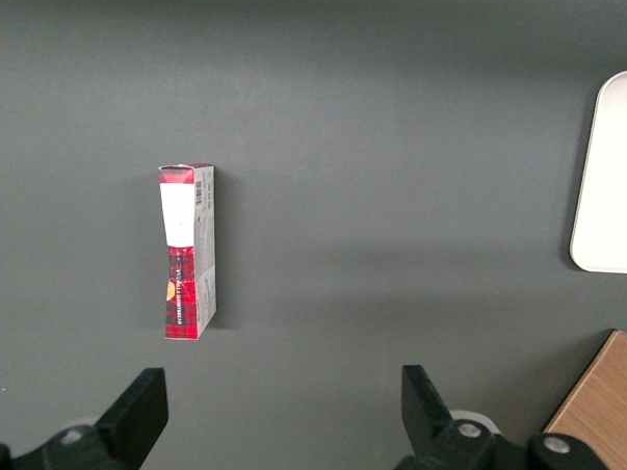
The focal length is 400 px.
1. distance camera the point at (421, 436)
Roughly 11.1 centimetres.
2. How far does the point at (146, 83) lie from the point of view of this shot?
Roughly 49.8 centimetres from the viewpoint.
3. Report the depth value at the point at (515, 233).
54.2 centimetres from the camera.
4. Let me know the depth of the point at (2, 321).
Depth: 55.4 centimetres.
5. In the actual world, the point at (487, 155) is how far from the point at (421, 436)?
Just about 48.1 centimetres.
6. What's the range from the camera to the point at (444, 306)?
56.0 centimetres.
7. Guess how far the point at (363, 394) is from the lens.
About 58.3 centimetres from the camera.
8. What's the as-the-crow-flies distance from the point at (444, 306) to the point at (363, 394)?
roughly 17.4 centimetres
